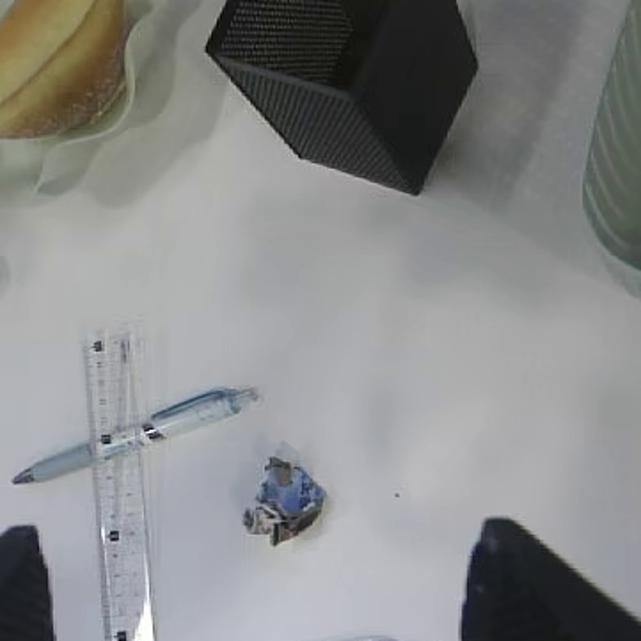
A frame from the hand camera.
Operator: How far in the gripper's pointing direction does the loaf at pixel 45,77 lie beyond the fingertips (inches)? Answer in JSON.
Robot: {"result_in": 15.7}
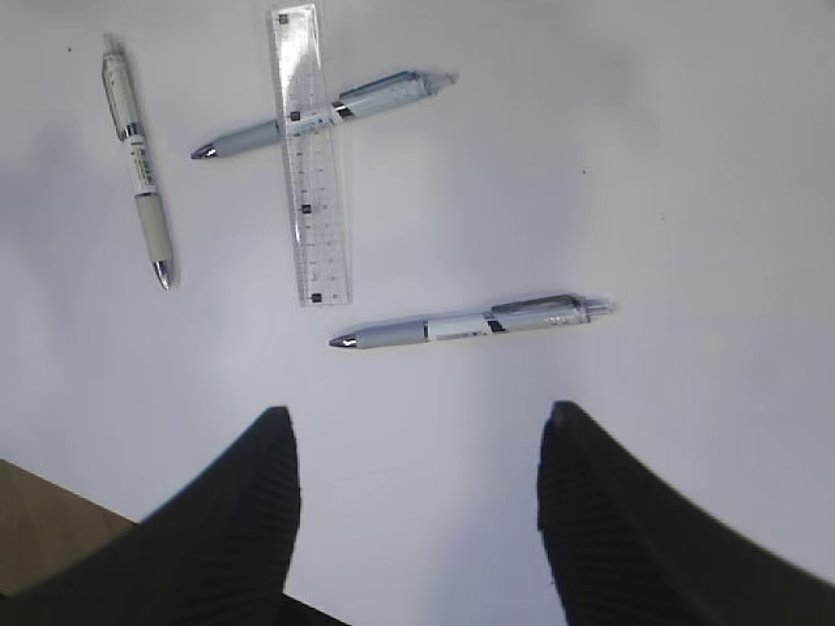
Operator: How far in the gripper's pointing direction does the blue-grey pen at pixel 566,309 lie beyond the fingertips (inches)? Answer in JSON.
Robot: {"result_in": 7.5}
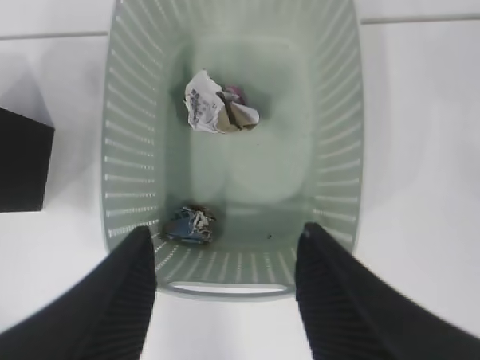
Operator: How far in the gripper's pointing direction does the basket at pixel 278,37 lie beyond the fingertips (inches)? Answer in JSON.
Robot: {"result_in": 9.5}
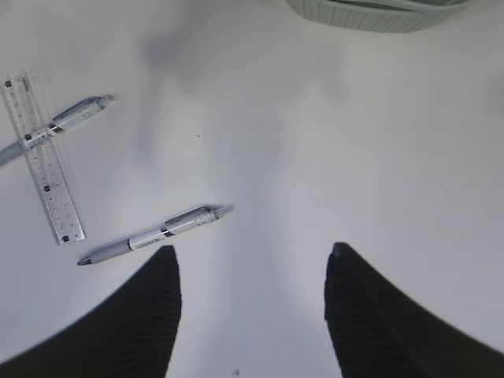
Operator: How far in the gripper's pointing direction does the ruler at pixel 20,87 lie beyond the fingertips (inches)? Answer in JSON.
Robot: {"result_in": 10.8}
